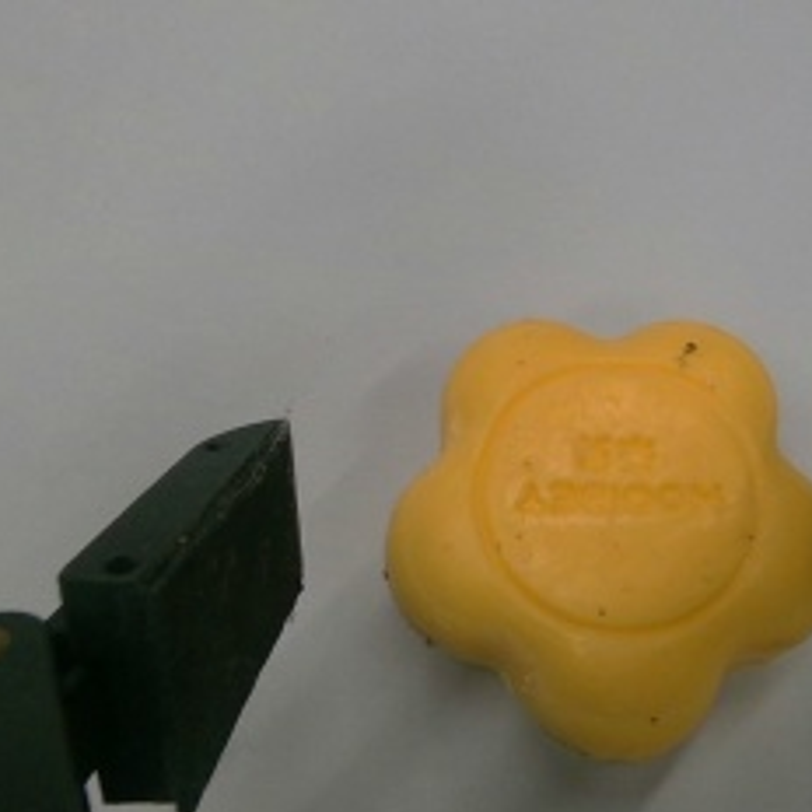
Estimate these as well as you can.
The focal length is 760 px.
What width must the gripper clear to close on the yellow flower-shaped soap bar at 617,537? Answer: 6.0 centimetres, roughly.
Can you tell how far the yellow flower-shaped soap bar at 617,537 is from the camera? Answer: Around 10.0 centimetres.
